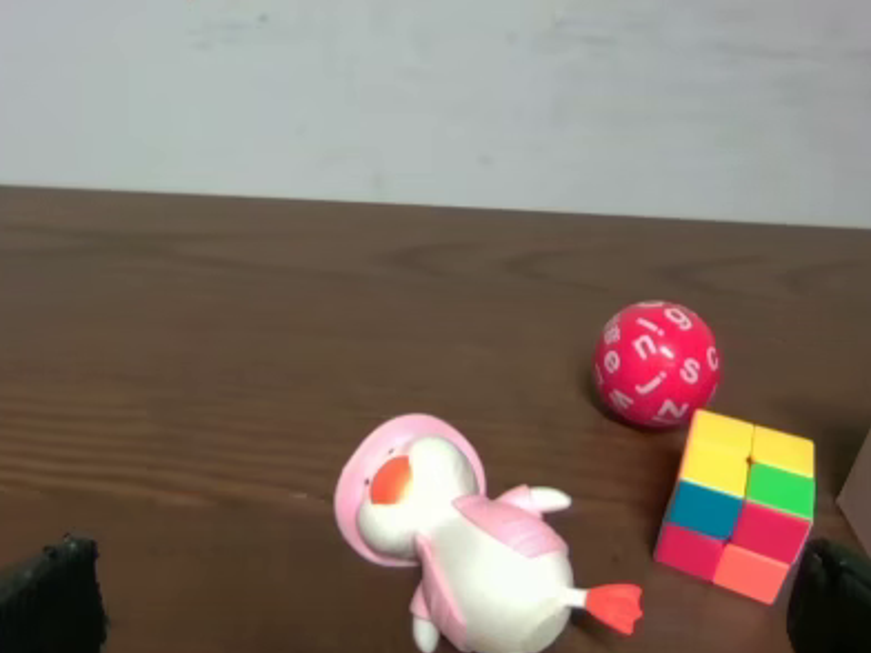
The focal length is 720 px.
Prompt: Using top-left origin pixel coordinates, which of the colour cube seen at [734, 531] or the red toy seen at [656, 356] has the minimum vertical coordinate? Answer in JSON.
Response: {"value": "the red toy"}

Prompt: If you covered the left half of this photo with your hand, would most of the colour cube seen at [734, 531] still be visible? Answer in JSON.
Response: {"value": "yes"}

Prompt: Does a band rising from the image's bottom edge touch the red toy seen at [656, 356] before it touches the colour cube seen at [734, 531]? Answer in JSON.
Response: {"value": "no"}

